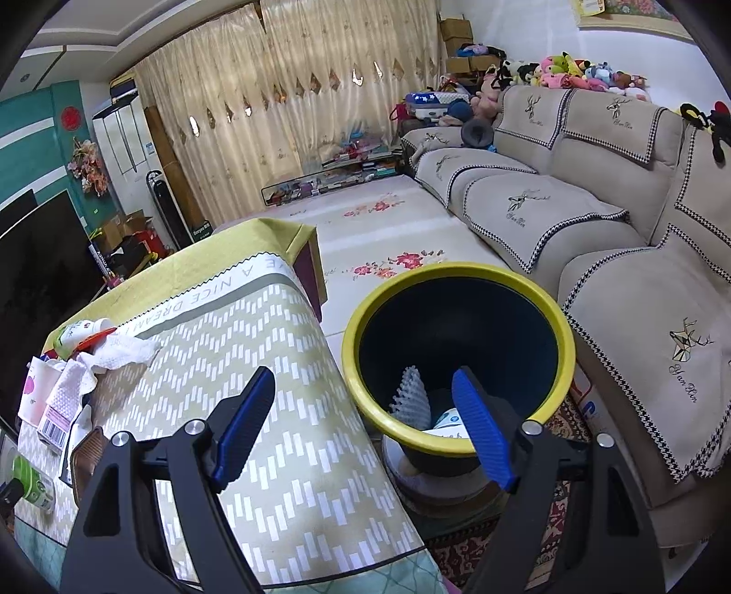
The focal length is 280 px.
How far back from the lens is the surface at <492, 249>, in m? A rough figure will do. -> approximately 1.17 m
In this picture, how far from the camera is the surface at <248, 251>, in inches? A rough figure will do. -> approximately 14 in
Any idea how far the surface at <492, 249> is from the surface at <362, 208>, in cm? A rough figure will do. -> approximately 95 cm
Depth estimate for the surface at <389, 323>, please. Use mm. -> approximately 337 mm
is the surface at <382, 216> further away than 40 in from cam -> yes
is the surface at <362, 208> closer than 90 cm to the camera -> no
